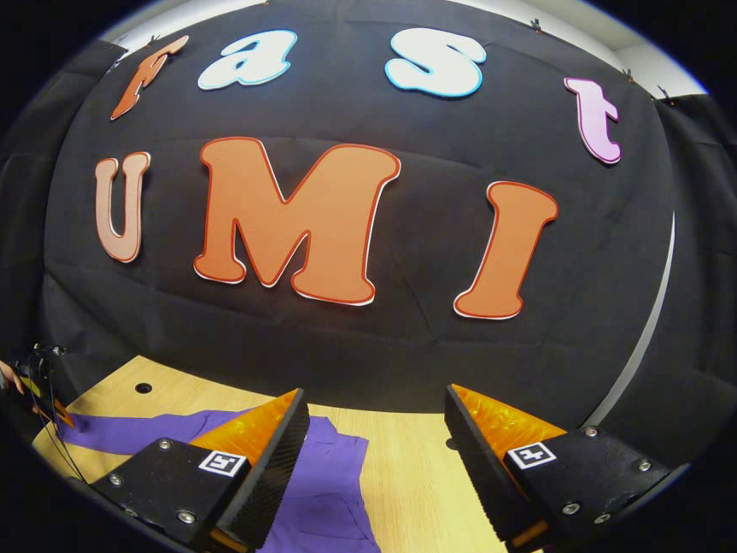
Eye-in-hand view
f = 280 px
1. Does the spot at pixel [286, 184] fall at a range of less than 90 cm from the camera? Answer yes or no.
Yes
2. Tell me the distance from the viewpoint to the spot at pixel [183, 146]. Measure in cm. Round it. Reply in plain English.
The spot at pixel [183, 146] sits 38 cm from the camera.
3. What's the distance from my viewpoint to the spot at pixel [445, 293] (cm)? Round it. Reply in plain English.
In this image, the depth of the spot at pixel [445, 293] is roughly 49 cm.
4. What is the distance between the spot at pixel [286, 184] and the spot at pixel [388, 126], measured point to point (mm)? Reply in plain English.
Straight-line distance, the spot at pixel [286, 184] to the spot at pixel [388, 126]: 200 mm.
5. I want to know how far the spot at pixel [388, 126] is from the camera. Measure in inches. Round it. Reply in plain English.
Seen from the camera, the spot at pixel [388, 126] lies at a depth of 15 in.
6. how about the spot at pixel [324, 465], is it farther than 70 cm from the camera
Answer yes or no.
No
